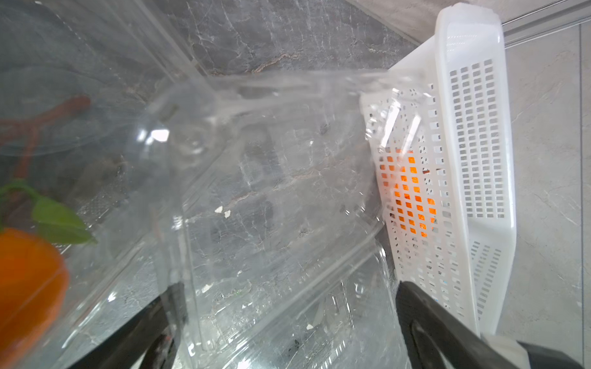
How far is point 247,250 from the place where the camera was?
0.181 metres

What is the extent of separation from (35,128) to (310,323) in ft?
0.813

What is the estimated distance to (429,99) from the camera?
18.8cm

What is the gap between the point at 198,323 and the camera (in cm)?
15.9

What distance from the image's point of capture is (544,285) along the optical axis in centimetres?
41.5

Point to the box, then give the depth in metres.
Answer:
[268,191], 0.191 metres

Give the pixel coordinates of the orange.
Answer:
(16, 284)

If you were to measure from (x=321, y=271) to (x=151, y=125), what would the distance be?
0.646ft

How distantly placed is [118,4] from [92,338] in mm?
181

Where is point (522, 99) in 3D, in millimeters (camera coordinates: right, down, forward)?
(418, -146, 398)

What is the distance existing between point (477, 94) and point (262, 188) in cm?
37.5

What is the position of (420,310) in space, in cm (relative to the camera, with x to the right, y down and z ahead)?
(4.6, 4.4, 8.3)

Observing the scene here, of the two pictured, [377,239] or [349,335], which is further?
[377,239]

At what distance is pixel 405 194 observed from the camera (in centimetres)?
25.3

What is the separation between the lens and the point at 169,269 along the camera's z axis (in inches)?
5.72

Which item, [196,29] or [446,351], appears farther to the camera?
[196,29]

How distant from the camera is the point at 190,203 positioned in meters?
0.152

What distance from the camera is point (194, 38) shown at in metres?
0.149

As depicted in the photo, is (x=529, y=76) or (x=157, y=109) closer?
(x=157, y=109)
